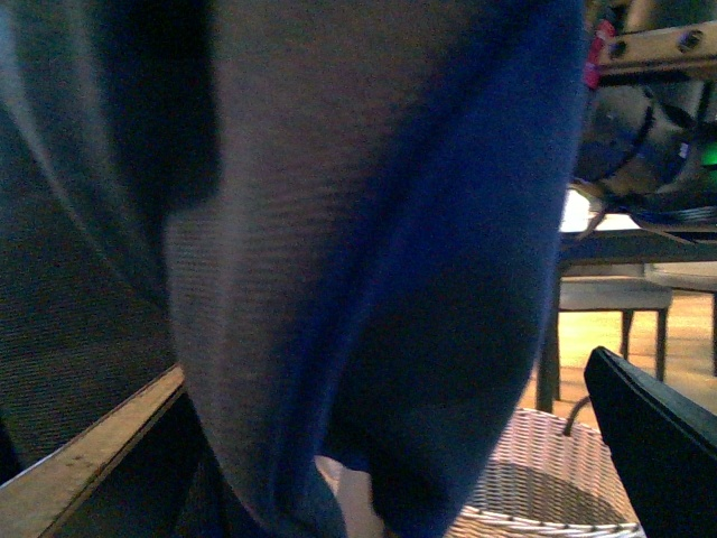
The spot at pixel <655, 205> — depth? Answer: 9.2 inches
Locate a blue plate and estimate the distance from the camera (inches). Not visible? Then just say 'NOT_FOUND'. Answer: NOT_FOUND
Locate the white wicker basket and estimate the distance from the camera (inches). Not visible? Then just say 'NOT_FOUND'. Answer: <538, 483>, 25.7 inches
